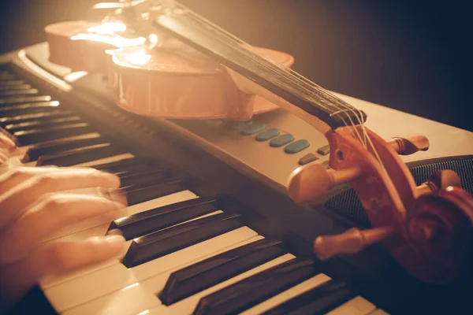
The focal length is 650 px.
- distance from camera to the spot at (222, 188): 19 in
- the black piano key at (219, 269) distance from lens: 16 in
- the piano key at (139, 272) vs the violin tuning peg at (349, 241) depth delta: 2 in
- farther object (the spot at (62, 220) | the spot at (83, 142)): the spot at (83, 142)
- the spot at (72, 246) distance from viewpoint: 15 in
